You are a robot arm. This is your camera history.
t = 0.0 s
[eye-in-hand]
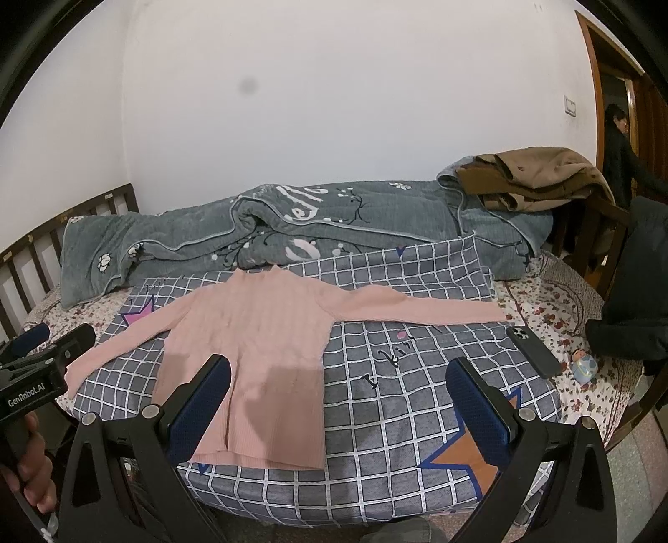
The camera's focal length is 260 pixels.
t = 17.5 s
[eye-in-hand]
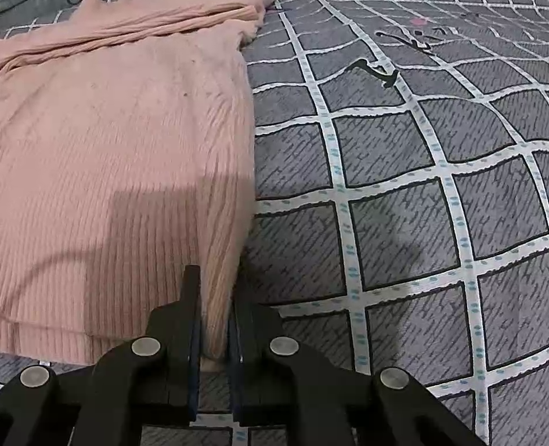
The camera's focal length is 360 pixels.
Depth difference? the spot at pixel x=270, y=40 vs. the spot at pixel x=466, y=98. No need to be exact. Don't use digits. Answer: ninety millimetres
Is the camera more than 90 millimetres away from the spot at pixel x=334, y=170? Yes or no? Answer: yes
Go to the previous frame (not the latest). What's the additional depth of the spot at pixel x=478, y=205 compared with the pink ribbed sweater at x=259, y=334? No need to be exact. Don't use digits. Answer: one hundred forty-one millimetres
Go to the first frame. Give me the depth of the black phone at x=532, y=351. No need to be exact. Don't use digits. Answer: three hundred eighty-one millimetres
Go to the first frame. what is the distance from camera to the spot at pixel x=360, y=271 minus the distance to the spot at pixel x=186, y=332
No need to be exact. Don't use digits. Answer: one hundred seventy-seven millimetres
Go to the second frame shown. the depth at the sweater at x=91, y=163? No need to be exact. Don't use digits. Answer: one hundred forty-six millimetres
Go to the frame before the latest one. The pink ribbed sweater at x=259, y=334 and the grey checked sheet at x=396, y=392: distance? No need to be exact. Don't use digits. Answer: two hundred eighty-two millimetres
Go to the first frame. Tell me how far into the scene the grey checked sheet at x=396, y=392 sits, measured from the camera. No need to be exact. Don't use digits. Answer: three hundred fifty millimetres
